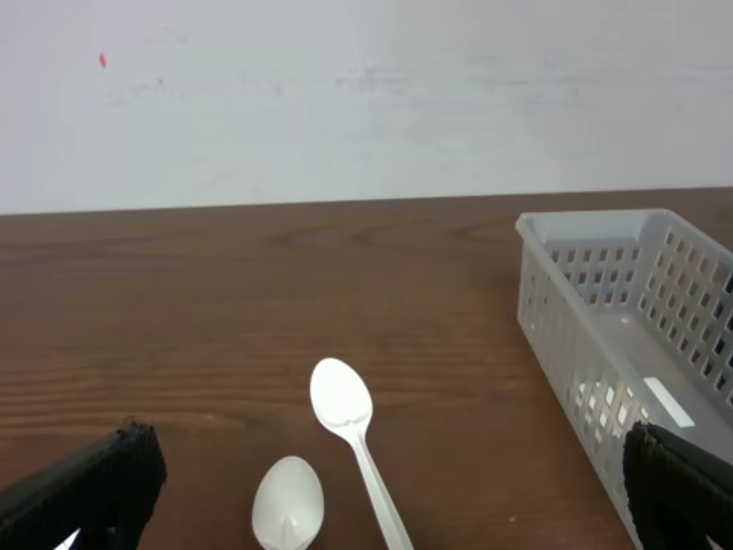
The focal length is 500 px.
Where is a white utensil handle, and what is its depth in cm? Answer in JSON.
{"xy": [388, 518], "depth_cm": 26.0}
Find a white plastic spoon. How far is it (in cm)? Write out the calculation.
Pixel: (289, 504)
Edge pixels: (254, 503), (322, 503)
Apparent size = 322 - 254 = 68 px
Real size ≈ 3.7 cm
Distance = focal length × real size / apparent size = 500 × 3.7 / 68 = 27.2 cm
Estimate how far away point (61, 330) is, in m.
0.394
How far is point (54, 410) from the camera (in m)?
0.322
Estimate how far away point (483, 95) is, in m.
0.550
